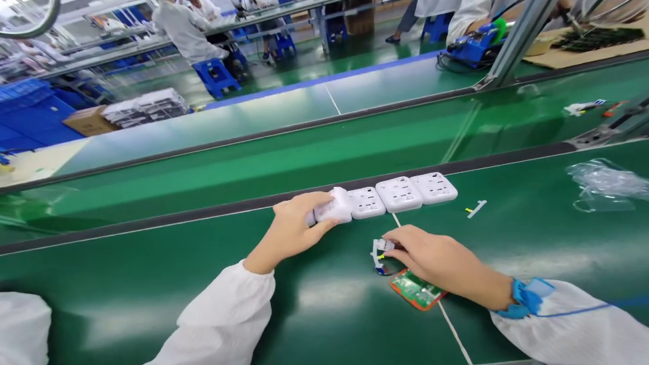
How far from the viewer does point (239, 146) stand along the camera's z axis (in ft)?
2.058

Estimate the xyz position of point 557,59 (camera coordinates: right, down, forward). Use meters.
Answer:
(0.677, -0.467, 0.677)

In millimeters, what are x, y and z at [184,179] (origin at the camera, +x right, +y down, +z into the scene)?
(-433, -10, 646)

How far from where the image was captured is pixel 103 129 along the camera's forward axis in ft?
8.004

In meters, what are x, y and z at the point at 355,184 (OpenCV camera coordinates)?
(0.065, 0.009, 0.433)

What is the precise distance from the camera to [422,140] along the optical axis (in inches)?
30.67

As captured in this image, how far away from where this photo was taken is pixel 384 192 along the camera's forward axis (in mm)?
389

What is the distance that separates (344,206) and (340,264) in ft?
0.526

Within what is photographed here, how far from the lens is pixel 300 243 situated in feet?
0.876

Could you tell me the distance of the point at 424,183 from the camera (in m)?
0.391

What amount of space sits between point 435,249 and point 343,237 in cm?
17.2

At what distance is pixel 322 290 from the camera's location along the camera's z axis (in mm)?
350

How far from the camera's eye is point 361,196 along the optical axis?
0.402 meters

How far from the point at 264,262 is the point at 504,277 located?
0.289 metres

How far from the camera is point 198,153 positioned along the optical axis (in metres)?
0.628

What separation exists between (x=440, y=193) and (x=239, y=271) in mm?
363
